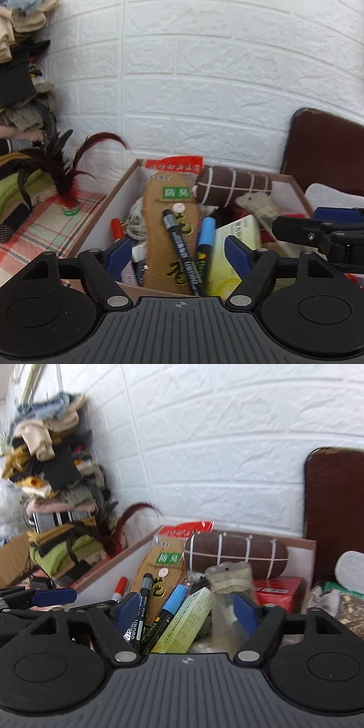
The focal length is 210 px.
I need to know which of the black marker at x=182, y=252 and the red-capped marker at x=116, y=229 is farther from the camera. The red-capped marker
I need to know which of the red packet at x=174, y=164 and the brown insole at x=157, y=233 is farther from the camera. The red packet
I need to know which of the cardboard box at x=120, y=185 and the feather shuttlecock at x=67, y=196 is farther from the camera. The feather shuttlecock
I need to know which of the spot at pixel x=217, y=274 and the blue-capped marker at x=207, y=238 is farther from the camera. The blue-capped marker at x=207, y=238
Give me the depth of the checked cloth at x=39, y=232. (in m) Roughly 0.340 m
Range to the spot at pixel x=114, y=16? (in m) Roughly 0.287 m
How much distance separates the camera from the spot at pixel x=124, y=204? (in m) Roughly 0.319 m
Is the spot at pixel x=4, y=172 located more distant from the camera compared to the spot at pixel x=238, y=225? Yes
